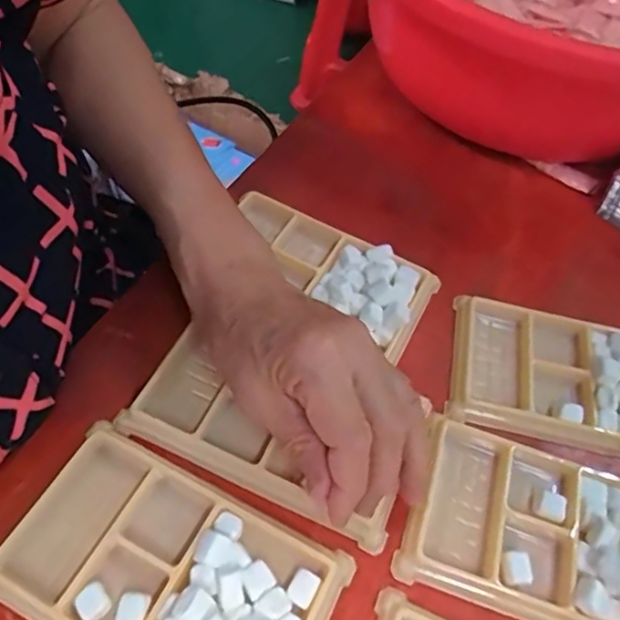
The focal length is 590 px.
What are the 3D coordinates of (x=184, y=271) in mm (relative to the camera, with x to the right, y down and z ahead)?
(-61, -20, 293)

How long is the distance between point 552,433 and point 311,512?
130 mm

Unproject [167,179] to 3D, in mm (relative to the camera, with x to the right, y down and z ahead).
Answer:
(-74, -69, 304)

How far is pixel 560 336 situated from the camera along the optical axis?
34.0cm

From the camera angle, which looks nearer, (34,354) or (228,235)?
(34,354)

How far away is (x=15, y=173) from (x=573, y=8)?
1.531ft

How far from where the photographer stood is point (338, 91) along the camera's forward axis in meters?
0.45

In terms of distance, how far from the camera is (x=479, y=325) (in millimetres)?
342

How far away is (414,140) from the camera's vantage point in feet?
1.42

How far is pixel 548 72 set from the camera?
300 millimetres

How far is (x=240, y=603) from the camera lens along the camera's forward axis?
0.25 metres

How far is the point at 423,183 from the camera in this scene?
0.41m

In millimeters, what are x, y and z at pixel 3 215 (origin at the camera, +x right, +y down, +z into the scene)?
(-119, -38, 233)

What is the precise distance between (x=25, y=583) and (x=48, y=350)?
94 mm

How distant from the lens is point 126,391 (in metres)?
0.31

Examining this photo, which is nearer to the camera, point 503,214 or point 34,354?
point 34,354

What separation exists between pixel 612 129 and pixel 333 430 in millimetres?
260

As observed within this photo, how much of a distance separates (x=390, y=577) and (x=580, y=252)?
229mm

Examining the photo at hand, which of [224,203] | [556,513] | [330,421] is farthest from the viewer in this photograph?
[224,203]

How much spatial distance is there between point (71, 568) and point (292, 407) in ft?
0.38

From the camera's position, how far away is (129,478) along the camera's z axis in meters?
0.28

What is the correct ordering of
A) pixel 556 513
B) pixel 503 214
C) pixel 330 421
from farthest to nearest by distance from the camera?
pixel 503 214
pixel 556 513
pixel 330 421

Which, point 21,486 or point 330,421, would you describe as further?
point 21,486
